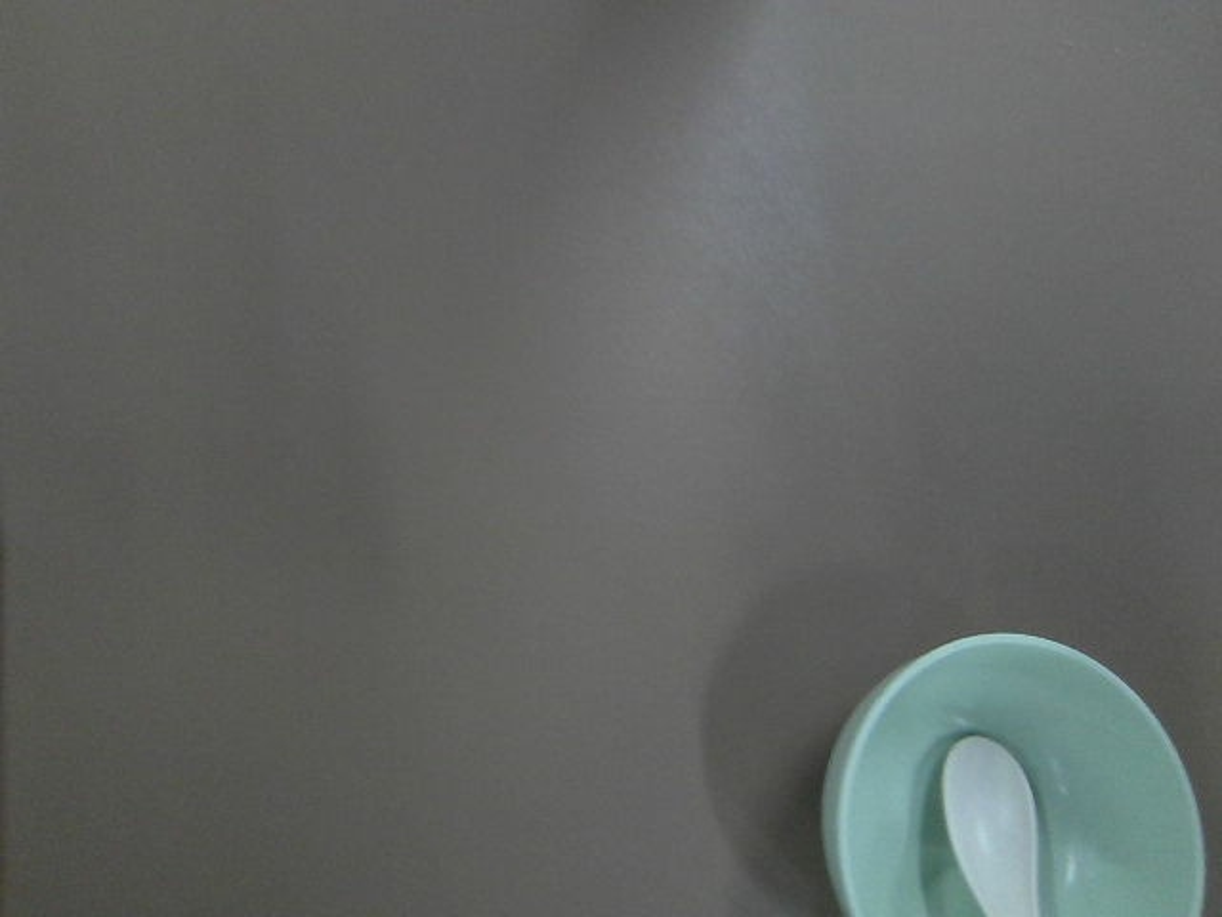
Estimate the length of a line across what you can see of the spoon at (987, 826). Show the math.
True span ≈ 3.5 cm
Edges: (948, 827), (1036, 825)
Span in the image = √((1036 − 948)² + (827 − 825)²) = 88 px
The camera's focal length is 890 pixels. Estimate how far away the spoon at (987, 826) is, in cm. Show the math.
Distance = focal length × true span / span in the image = 890 × 3.5 / 88 = 35.4 cm
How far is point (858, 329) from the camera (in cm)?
38.5
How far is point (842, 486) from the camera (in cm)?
36.8
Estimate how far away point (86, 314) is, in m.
0.333
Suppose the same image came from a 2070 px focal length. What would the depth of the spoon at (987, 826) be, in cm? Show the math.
Distance = focal length × true span / span in the image = 2070 × 3.5 / 88 = 82.3 cm
